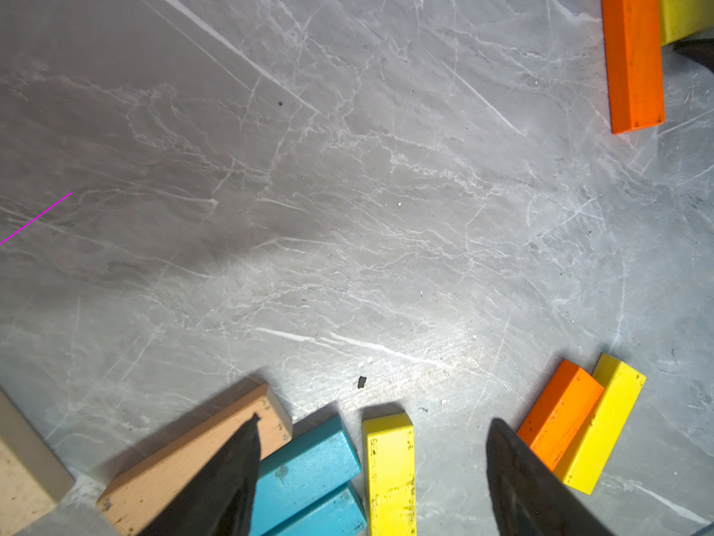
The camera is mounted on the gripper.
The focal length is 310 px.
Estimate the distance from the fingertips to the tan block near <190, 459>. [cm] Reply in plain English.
Distance from the claw tips to the tan block near <190, 459> is estimated at 11.9 centimetres.
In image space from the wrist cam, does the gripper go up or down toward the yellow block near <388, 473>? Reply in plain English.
Going by the hand-eye camera, the hand must shift toward the yellow block near <388, 473> down.
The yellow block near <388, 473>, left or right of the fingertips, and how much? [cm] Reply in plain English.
For the fingers to line up with the yellow block near <388, 473>, the hand should shift 0.7 centimetres right.
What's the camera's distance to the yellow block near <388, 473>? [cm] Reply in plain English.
The z-distance from the camera to the yellow block near <388, 473> is 18.4 centimetres.
